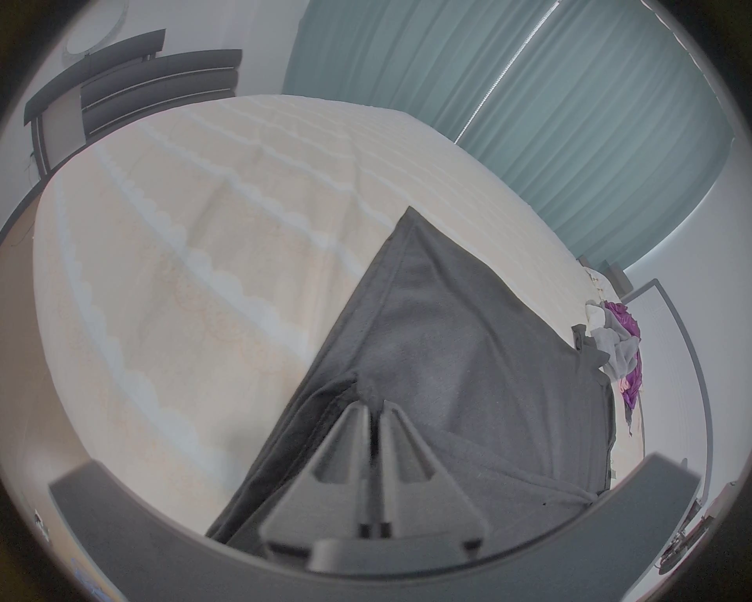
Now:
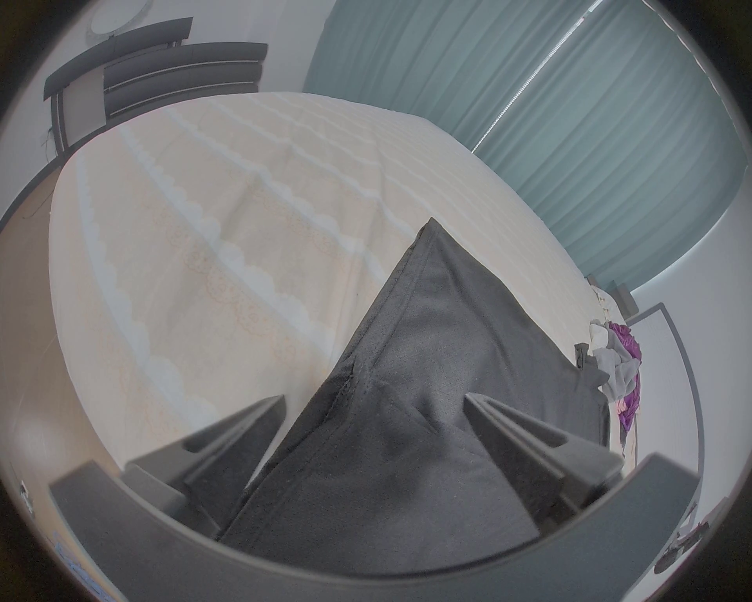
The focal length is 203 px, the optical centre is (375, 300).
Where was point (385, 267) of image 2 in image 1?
[361, 261]
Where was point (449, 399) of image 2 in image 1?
[439, 395]
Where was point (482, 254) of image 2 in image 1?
[467, 241]
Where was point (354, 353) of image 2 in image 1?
[330, 353]
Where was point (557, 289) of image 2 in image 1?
[548, 271]
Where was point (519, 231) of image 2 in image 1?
[506, 216]
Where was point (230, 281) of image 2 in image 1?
[198, 289]
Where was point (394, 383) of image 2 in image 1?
[375, 383]
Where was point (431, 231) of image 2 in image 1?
[409, 219]
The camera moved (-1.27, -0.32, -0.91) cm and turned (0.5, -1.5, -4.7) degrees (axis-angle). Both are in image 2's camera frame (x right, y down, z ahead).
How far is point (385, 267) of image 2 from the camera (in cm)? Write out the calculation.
Same point in image 1: (361, 261)
Lens distortion: small
Corrected for the turn = (361, 261) rotated by (-0.5, 1.5, 4.7) degrees = (370, 262)
Disparity in x = 370 - 385 = -15 px
Pixels from centre = 370 - 375 = -5 px
Depth = (focal length * move right - pixels from centre * move ahead) / disparity = (203 * (-1.27) - (-5) * (-0.91)) / (-15) = (-257.81 - 4.55) / (-15) = -262.36 / (-15) = 17.5 cm
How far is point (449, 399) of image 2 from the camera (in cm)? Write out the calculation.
Same point in image 1: (439, 395)
Lens distortion: too large to triangulate
Depth by eye ≈ 13.1 cm
